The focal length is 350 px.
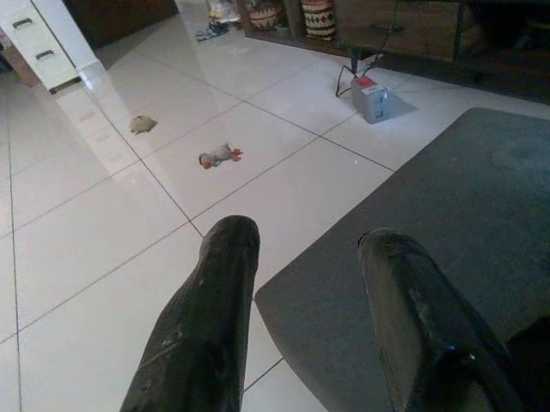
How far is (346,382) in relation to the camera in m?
0.331

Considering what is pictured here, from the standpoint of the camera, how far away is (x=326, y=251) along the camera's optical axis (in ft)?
1.416

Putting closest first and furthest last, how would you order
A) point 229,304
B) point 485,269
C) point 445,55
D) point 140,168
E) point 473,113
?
point 229,304
point 485,269
point 473,113
point 445,55
point 140,168

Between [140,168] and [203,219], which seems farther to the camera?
[140,168]

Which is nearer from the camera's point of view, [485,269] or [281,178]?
[485,269]

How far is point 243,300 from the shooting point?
2.78 inches

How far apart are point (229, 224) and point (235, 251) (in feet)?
0.052

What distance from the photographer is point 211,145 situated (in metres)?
1.378

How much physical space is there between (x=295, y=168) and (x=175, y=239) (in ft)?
1.438

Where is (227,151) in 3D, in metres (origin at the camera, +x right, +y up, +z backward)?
(-0.185, 0.207, -1.307)

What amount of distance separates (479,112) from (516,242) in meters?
0.278

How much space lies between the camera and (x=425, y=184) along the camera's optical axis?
0.459 m

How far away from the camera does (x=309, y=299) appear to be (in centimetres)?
39.4

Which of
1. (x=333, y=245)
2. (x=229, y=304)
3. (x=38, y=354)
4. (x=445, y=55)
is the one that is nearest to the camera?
(x=229, y=304)

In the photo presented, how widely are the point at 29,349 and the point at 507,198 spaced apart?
42.74 inches

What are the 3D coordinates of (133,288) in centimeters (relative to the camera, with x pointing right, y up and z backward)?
(-38.8, -22.5, -94.3)

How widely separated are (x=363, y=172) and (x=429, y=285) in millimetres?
1008

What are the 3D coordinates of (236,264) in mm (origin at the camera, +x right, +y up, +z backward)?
(-9, -13, -76)

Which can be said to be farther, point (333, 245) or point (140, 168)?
point (140, 168)

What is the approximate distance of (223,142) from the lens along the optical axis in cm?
137.4

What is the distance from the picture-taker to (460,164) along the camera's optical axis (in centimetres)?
46.6

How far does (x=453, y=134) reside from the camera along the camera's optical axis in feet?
1.713

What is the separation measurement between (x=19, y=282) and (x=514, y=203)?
129.9 centimetres
